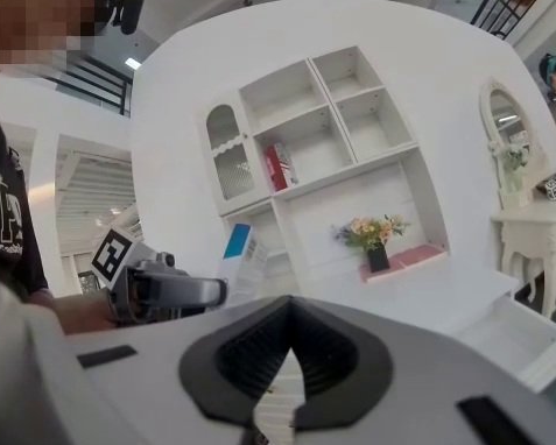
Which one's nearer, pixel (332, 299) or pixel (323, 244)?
pixel (332, 299)

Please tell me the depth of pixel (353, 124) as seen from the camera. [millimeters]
865 mm

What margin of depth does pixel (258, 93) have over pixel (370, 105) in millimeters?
151 mm

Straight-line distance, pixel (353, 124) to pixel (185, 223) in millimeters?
1322 mm

